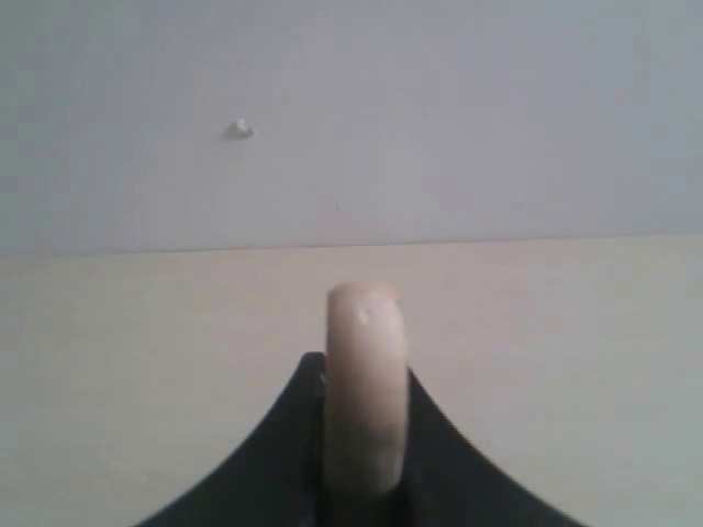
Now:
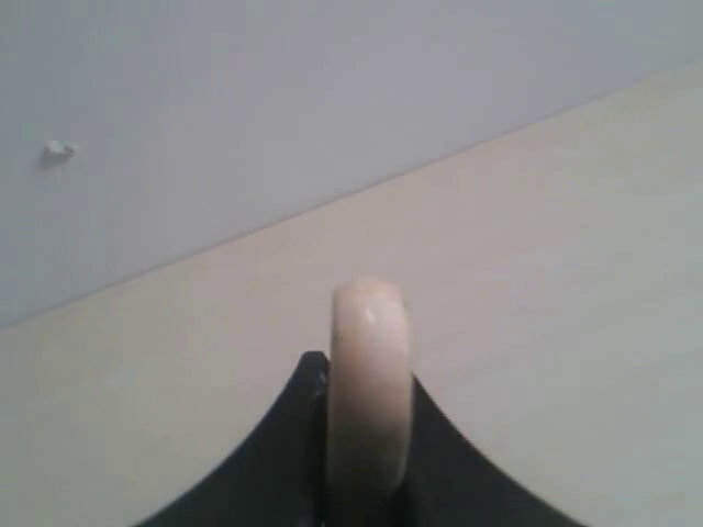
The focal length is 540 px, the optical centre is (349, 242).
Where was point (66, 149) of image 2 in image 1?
[248, 130]
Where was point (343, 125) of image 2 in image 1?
[467, 180]
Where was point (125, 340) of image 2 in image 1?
[239, 292]
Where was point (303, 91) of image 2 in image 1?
[445, 143]
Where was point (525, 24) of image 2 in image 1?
[653, 146]
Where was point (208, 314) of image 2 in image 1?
[310, 294]
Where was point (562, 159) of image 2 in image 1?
[653, 270]
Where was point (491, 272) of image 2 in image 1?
[560, 339]
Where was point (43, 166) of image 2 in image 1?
[229, 138]
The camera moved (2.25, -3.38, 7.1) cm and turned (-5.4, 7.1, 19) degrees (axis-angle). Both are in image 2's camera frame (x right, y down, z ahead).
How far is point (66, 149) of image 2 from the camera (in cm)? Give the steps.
Match in image 1: (248, 130)
Lens distortion: small
Without the rotation = (248, 130) rotated by (5.4, -7.1, -19) degrees = (133, 125)
Shift in x = 133 − 66 = 67 px
Pixels from centre = 133 − 349 = -216 px
Depth = (focal length × move right − pixels from centre × move ahead) ÷ shift = (540 × 2.25 − (-216) × 7.1) ÷ 67 = (1215 − (-1533.6)) ÷ 67 = 2748.6 ÷ 67 = 41.0 cm
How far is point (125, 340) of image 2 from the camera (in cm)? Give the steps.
Match in image 1: (239, 292)
Lens distortion: small
Without the rotation = (239, 292) rotated by (5.4, -7.1, -19) degrees = (184, 288)
Shift in x = 184 − 125 = 59 px
Pixels from centre = 184 − 349 = -165 px
Depth = (focal length × move right − pixels from centre × move ahead) ÷ shift = (540 × 2.25 − (-165) × 7.1) ÷ 59 = (1215 − (-1171.5)) ÷ 59 = 2386.5 ÷ 59 = 40.4 cm
